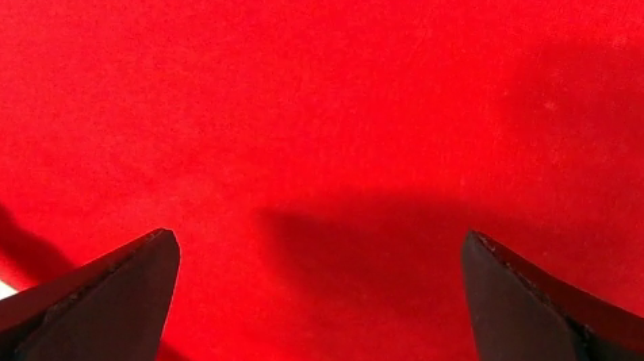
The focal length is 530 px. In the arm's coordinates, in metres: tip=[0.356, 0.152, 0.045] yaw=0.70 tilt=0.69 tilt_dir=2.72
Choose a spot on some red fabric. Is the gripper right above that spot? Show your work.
Red fabric: pixel (321, 62)
Going straight down, the gripper lands at: (354, 210)
Offset right in the picture ≈ -0.011 m
Offset up in the picture ≈ 0.049 m
Picture right, in the arm's axes = (cos(yaw), sin(yaw)) = (cos(0.70), sin(0.70)) = (0.765, 0.644)
Picture up, in the arm's axes = (-sin(yaw), cos(yaw)) = (-0.644, 0.765)
Move = offset right × picture right + offset up × picture up = -0.011 × (0.765, 0.644) + 0.049 × (-0.644, 0.765) = (-0.040, 0.030) m
New position = tip + move = (0.356, 0.152) + (-0.040, 0.030) = (0.316, 0.182) m
Distance to move = √((-0.040)² + 0.030²) = 0.050 m
Lined up (within 0.02 m)? 0.050 ≥ 0.02, so no
